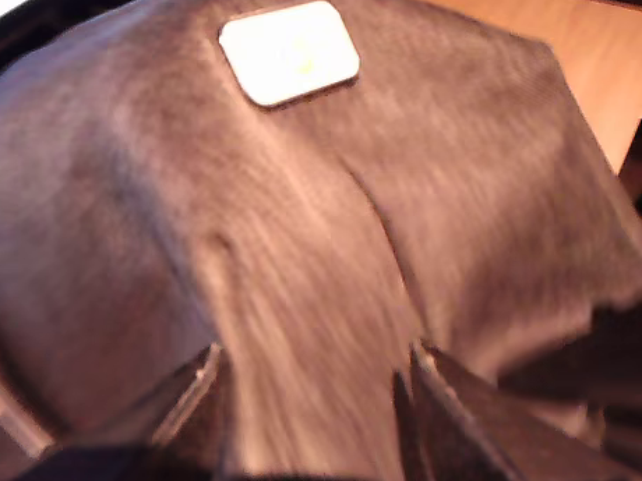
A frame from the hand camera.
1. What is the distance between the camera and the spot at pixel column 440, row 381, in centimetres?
roughly 11.2 centimetres
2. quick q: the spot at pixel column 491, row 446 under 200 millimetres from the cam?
yes
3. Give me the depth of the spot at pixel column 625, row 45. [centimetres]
roughly 63.0 centimetres
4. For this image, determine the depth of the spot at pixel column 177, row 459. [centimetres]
roughly 10.0 centimetres
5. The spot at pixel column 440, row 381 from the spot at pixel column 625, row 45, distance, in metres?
roughly 0.626 metres
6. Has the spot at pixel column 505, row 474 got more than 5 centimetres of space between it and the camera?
yes
